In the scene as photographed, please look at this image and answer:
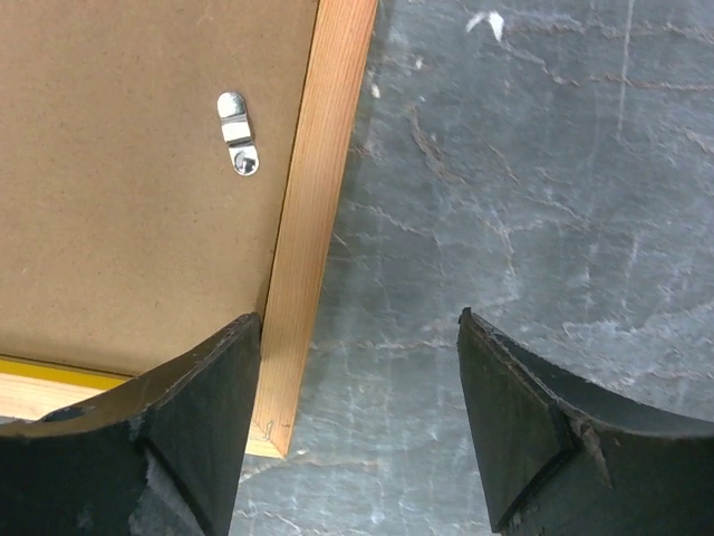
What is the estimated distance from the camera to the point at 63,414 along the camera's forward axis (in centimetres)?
7.6

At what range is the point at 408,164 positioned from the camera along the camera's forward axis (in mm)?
156

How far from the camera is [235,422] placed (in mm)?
117

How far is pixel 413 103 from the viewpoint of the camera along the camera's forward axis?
0.15 meters

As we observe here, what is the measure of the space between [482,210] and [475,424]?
2.76 inches

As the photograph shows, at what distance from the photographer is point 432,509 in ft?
0.61

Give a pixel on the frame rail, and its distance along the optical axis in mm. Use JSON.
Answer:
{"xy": [325, 168], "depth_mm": 153}

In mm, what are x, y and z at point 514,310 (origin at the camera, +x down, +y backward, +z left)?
(15, -169, -56)

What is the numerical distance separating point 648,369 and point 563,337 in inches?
1.44

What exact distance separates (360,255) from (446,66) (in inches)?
2.57

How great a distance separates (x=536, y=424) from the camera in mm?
83

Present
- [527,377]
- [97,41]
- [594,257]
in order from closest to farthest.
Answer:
[527,377], [97,41], [594,257]

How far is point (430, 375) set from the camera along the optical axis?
6.83 inches

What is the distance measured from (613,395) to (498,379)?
2.6 centimetres

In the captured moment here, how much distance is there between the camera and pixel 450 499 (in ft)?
0.61

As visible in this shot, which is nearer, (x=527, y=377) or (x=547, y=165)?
(x=527, y=377)

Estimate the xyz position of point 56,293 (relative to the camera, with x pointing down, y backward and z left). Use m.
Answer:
(0.008, -0.159, 0.099)
